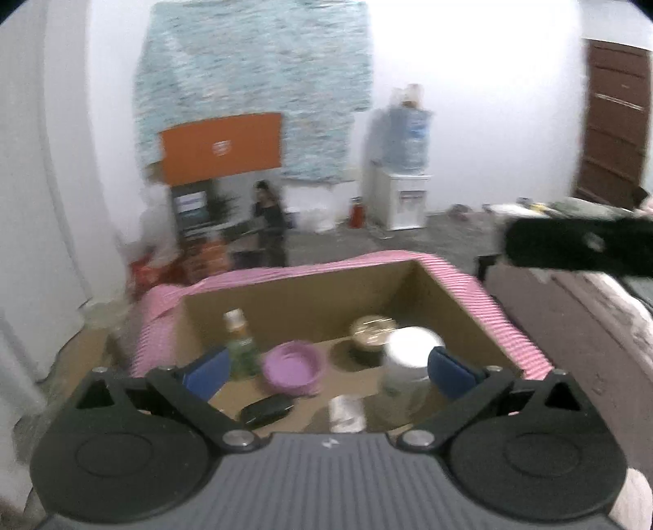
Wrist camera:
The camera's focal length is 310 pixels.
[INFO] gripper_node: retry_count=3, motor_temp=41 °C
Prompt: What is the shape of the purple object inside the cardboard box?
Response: The purple object is round.

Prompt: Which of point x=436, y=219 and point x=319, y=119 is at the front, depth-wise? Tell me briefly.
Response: Point x=319, y=119 is closer.

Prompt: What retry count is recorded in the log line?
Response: The recorded retry count is 3.

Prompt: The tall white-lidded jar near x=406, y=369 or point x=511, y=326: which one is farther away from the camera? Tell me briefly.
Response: The farther one is point x=511, y=326.

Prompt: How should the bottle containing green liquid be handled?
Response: It should be grasped gently around its body and kept upright to avoid spilling the liquid.

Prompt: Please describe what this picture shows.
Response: The picture shows a gripper positioned before an open cardboard box that holds several small items, including a bottle, a purple round object and a white container, with a room containing a water dispenser in the background.

